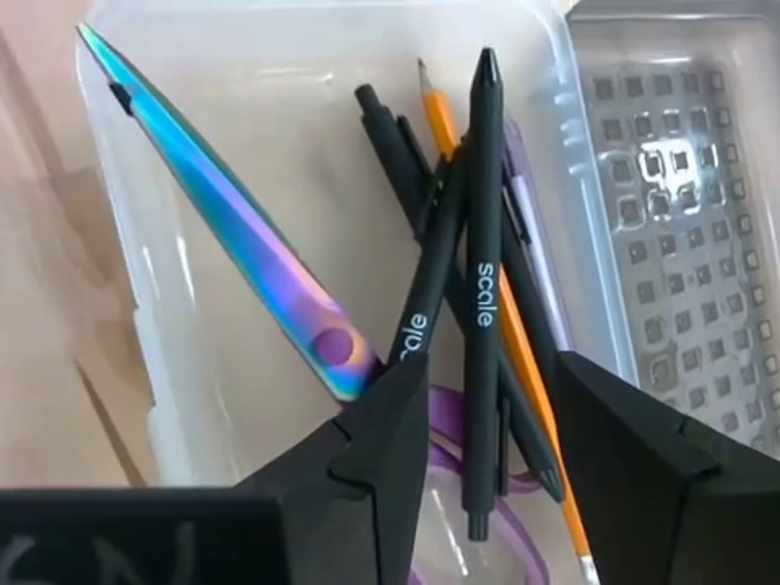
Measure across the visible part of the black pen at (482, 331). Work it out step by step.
True size: about 14.4 cm
Endpoints: (478, 540), (488, 49)
Apparent size = sqrt((488 - 478)^2 + (540 - 49)^2) = 491 px
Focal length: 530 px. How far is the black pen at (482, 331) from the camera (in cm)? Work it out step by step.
Distance = focal length * true size / apparent size = 530 * 14.4 / 491 = 15.5 cm
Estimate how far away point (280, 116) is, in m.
0.165
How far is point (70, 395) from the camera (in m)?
0.143
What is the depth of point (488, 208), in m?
0.155
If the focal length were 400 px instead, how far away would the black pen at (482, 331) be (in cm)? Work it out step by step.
Distance = focal length * true size / apparent size = 400 * 14.4 / 491 = 11.7 cm
